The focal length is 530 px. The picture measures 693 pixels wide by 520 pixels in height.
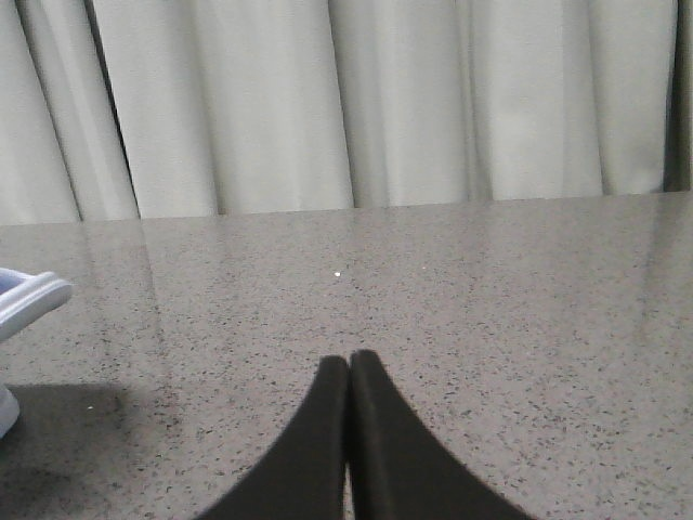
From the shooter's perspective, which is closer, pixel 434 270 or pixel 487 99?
pixel 434 270

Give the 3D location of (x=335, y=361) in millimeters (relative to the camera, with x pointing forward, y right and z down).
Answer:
(110, -3, 23)

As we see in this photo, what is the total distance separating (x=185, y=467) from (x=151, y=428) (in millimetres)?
39

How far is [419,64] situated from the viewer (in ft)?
1.892

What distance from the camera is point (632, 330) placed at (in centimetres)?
32.9

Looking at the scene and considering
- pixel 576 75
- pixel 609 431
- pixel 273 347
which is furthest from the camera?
pixel 576 75

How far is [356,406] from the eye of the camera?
9.0cm

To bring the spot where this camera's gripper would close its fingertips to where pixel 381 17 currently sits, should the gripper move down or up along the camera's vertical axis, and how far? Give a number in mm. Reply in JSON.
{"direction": "up", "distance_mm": 277}

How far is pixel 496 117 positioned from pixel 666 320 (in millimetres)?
323

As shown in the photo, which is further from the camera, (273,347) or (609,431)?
(273,347)

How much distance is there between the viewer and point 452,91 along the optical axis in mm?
585

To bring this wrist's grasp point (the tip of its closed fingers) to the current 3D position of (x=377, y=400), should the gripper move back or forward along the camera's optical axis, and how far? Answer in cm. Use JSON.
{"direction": "back", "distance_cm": 2.6}

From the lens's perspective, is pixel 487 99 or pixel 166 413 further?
pixel 487 99

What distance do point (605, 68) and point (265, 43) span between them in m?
0.366

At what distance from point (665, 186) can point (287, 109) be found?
445 mm

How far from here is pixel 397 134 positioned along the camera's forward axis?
0.607 m

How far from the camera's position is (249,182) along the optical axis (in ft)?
2.119

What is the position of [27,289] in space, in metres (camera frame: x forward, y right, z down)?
(0.205, -0.124, 0.016)

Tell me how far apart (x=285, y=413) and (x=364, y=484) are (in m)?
0.204

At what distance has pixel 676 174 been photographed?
24.12 inches

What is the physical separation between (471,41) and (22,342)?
0.503 m

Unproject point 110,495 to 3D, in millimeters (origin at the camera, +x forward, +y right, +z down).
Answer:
(227, -102, 105)

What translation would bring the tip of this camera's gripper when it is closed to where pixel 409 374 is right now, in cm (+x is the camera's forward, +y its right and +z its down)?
(18.2, 3.3, 3.9)

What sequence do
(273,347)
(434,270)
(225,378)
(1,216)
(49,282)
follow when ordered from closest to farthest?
(49,282)
(225,378)
(273,347)
(434,270)
(1,216)

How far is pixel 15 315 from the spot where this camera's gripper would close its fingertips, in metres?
0.147

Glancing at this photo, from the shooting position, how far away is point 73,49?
0.589m

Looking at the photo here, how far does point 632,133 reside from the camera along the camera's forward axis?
1.923 feet
